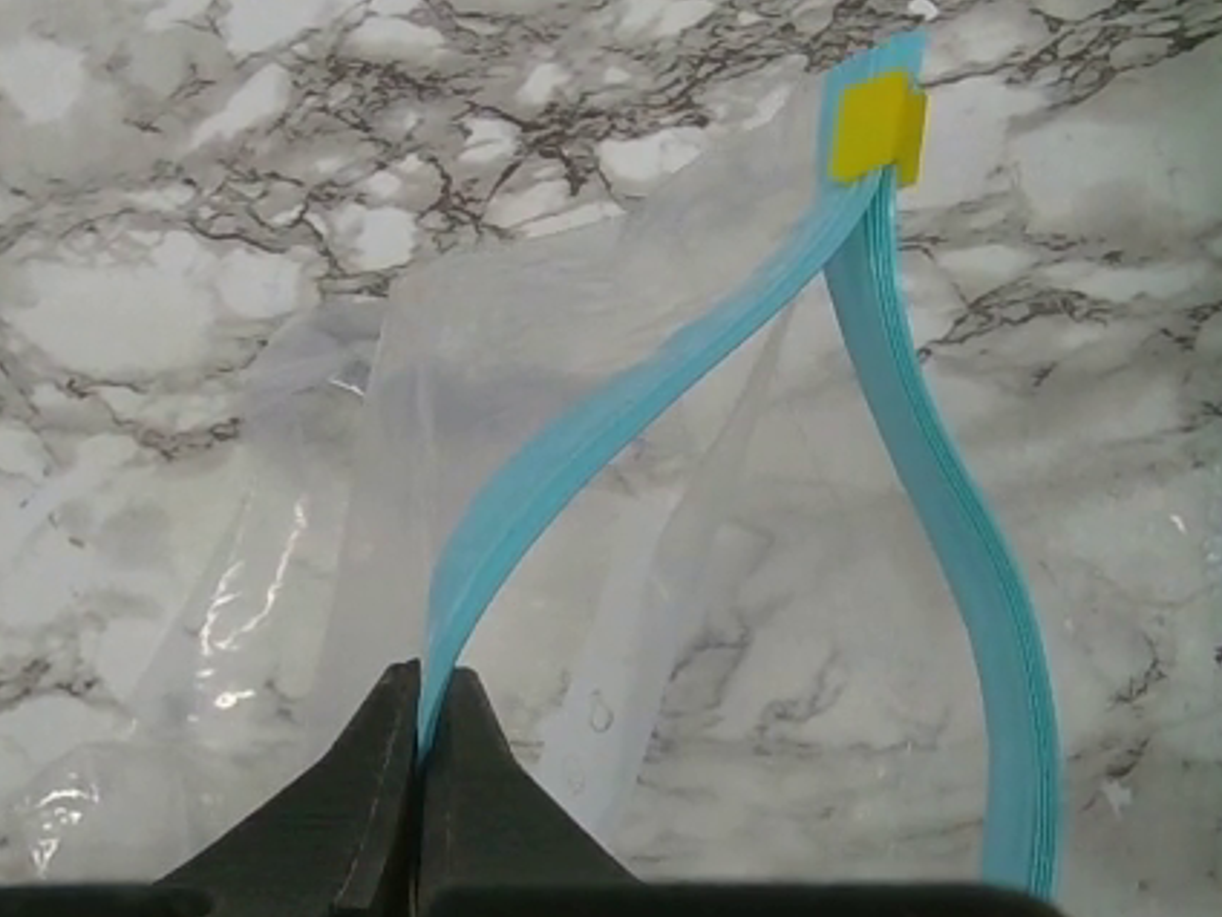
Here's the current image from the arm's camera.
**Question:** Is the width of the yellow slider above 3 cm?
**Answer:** Nope.

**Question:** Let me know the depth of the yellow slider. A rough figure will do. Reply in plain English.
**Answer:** The camera is 15 cm from the yellow slider.

